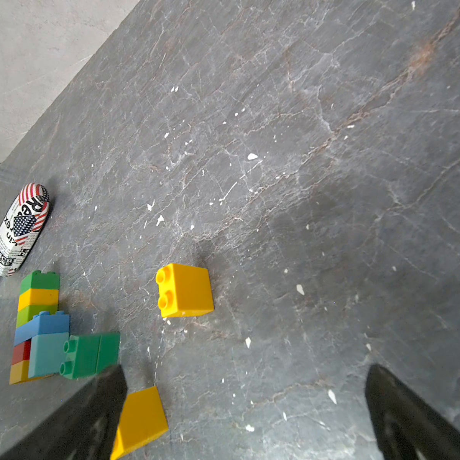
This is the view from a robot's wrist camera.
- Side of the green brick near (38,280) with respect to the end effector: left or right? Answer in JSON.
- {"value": "left"}
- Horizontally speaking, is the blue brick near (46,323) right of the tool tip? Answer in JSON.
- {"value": false}
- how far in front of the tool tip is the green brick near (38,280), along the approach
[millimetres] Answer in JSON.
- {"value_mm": 198}
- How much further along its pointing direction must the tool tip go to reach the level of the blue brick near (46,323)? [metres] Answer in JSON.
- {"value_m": 0.150}
